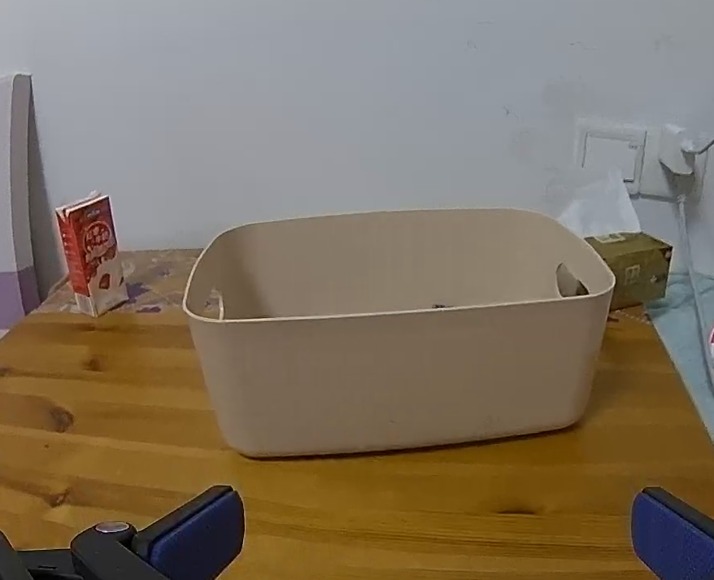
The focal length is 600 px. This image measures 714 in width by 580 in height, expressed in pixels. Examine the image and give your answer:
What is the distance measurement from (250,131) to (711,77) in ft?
1.93

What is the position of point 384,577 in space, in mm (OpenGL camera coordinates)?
(12, -160, -314)

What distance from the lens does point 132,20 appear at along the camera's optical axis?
2.410 feet

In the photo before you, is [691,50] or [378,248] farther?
[691,50]

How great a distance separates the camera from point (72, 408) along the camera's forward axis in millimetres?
491

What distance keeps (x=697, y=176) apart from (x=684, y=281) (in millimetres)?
138

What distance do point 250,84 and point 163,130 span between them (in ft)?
0.47

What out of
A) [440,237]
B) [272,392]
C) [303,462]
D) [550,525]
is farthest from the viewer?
[440,237]

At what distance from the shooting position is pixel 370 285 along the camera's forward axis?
558mm

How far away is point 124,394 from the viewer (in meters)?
0.51

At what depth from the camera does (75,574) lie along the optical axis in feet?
0.26

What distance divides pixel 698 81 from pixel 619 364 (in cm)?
39.5

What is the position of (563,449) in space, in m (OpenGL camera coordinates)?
(0.146, -0.112, -0.404)

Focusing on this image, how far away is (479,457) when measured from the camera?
1.324 ft

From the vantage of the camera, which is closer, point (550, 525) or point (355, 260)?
point (550, 525)

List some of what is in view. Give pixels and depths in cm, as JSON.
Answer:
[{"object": "plugged charger", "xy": [680, 156], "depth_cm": 61.5}, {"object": "brown tissue box", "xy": [635, 266], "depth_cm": 57.9}]

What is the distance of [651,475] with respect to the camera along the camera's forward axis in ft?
1.21

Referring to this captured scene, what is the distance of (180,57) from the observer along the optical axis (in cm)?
74.6
